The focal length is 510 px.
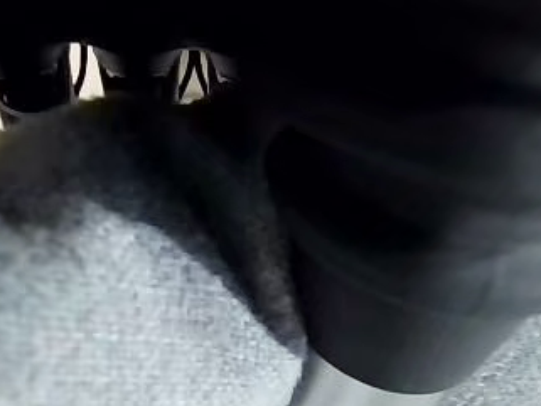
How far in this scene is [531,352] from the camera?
0.262 ft

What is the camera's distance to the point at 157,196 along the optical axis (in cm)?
6.9

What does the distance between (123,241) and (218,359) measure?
2.0cm

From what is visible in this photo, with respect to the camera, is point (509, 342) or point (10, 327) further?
point (509, 342)

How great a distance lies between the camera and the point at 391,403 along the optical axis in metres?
0.073

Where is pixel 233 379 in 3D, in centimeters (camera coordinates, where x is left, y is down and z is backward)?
(0.5, 2.4, -6.7)

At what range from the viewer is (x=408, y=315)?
66 mm

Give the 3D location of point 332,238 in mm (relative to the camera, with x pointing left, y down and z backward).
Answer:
(-8, 5, -65)

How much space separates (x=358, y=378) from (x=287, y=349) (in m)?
0.011

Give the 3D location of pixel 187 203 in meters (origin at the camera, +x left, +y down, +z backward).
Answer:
(0.012, 0.000, -0.071)

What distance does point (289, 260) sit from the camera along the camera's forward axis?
7.1 cm

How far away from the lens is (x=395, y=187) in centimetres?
6.2

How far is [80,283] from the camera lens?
2.34 inches

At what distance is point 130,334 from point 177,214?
0.057ft

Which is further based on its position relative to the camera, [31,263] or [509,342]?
[509,342]

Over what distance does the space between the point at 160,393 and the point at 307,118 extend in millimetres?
40

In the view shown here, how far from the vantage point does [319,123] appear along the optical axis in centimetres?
6.3

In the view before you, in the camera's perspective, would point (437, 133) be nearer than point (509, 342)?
Yes

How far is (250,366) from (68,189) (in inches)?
1.31

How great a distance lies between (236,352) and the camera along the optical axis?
68 millimetres

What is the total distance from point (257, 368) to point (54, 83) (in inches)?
2.73
